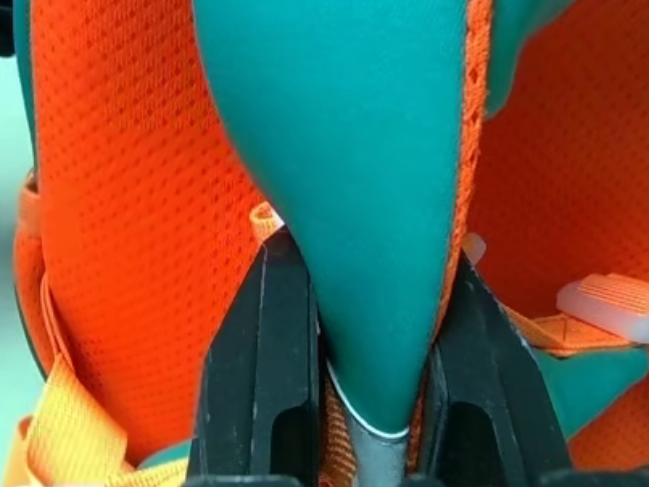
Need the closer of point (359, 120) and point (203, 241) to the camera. point (359, 120)
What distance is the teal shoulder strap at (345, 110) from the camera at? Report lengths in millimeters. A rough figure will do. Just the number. 80
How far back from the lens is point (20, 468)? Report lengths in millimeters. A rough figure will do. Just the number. 134
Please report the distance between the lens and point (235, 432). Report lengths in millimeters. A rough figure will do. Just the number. 74
